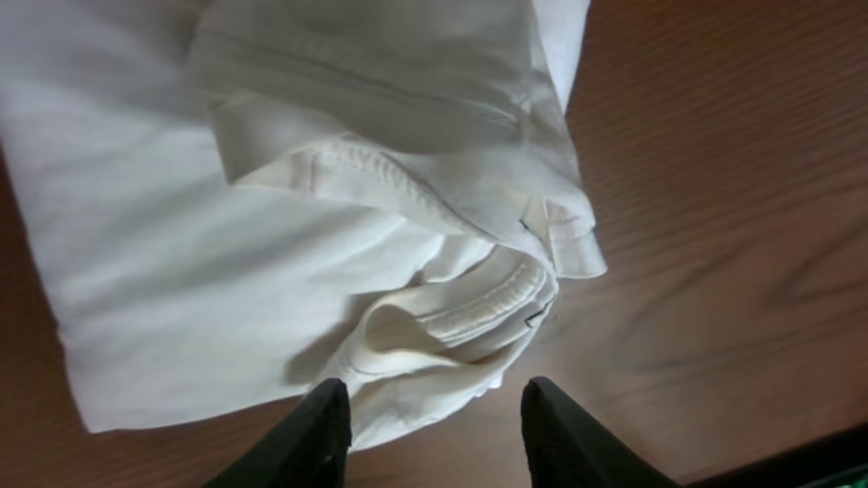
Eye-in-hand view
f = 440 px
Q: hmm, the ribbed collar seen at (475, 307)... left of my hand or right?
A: right
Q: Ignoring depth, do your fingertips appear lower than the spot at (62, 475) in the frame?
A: no
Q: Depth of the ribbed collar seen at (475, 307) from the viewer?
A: 160 mm
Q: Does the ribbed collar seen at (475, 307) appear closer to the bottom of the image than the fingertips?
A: no
